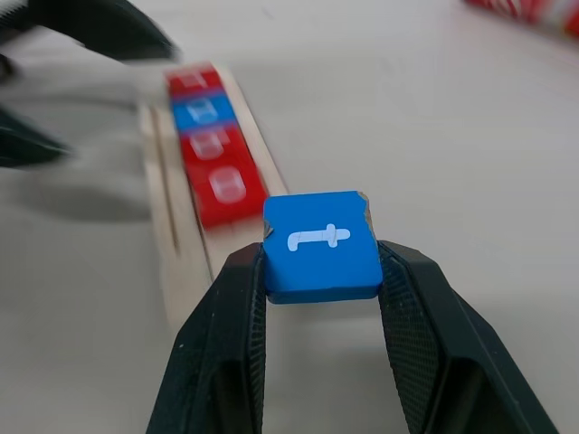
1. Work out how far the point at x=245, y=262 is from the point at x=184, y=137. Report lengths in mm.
116
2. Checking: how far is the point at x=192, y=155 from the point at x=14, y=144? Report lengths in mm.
72
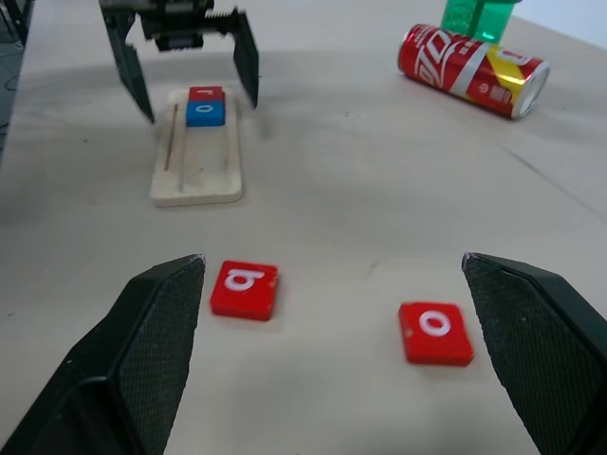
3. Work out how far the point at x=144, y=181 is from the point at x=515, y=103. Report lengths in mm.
321
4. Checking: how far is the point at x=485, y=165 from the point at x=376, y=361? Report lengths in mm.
192
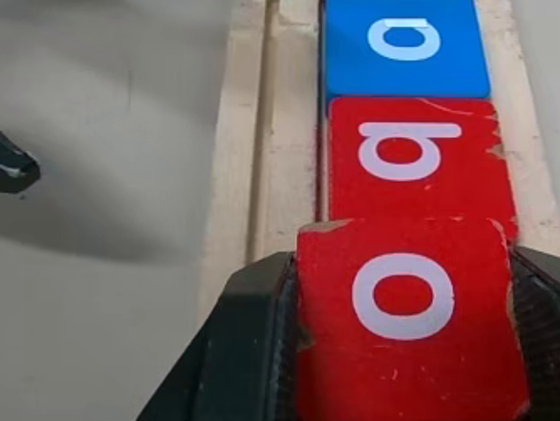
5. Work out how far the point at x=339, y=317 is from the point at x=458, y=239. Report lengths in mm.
21
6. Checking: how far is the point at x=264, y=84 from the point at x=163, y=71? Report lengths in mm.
22
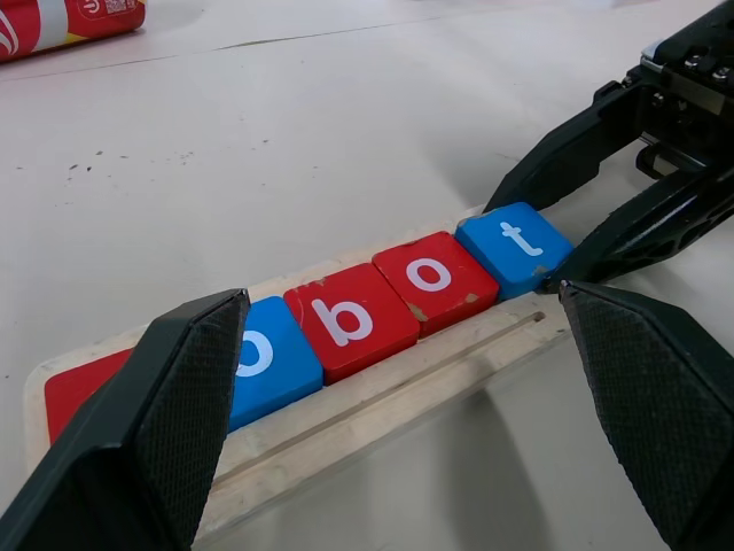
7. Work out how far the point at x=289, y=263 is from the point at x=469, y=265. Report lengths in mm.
62
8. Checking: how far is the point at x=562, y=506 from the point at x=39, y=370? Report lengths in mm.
138
